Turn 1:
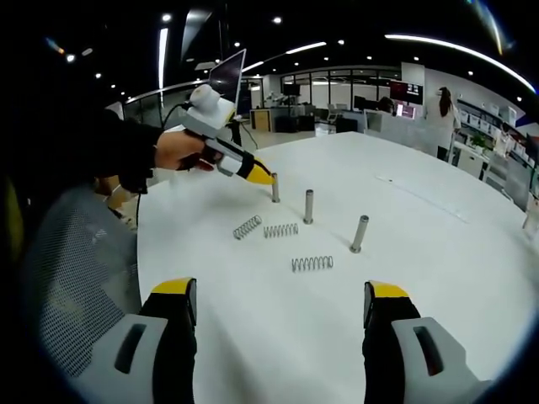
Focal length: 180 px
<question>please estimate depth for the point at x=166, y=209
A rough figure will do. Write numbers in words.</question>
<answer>Three hundred fifty-two millimetres.</answer>
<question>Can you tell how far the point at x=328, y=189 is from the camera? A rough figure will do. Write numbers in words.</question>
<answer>Three hundred eighty-three millimetres.</answer>
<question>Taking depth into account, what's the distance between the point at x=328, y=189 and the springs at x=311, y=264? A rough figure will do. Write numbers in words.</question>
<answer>Two hundred nine millimetres.</answer>
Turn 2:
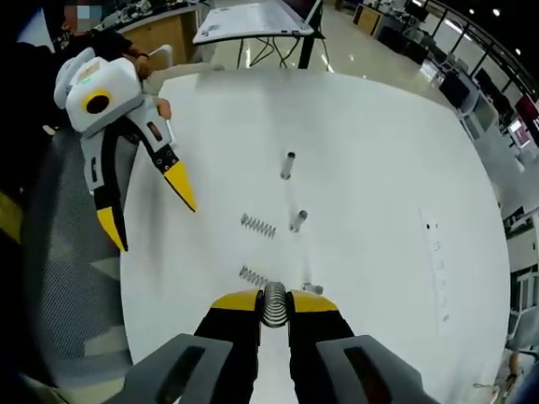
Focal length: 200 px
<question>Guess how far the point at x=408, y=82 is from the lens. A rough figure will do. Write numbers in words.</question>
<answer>Two thousand one hundred millimetres.</answer>
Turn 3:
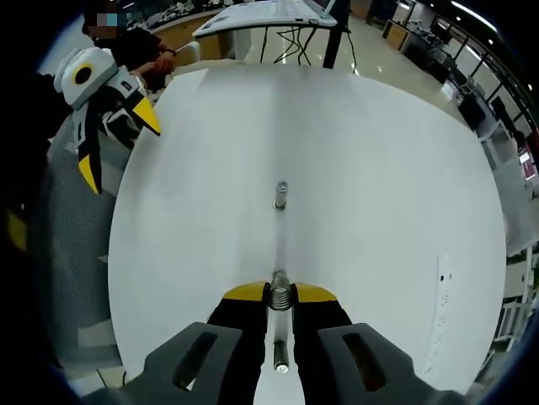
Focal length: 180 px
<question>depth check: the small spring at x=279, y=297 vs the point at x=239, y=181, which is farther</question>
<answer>The point at x=239, y=181.</answer>
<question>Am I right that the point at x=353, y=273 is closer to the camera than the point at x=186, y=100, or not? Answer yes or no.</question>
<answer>Yes.</answer>
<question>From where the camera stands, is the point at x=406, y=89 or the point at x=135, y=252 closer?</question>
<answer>The point at x=135, y=252.</answer>
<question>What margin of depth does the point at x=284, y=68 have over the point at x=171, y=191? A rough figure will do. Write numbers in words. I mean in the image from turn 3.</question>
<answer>Ninety-nine millimetres.</answer>
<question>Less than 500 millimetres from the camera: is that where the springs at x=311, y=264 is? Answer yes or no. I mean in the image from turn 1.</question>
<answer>Yes.</answer>
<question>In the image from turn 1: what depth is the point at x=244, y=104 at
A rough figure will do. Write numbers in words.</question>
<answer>Five thousand two hundred forty-one millimetres.</answer>
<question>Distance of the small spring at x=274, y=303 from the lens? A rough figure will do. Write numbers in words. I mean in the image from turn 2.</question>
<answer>One hundred eight millimetres.</answer>
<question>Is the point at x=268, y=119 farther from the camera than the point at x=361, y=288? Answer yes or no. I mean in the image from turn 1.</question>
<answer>Yes.</answer>
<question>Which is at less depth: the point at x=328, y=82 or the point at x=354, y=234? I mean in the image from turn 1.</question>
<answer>The point at x=354, y=234.</answer>
